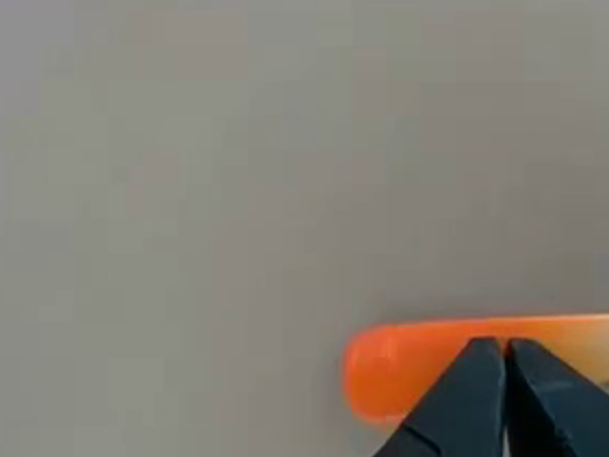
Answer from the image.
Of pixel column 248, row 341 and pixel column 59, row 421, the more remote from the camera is pixel column 59, row 421.
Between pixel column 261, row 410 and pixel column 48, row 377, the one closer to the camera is pixel column 261, row 410.
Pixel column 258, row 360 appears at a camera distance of 139 millimetres.
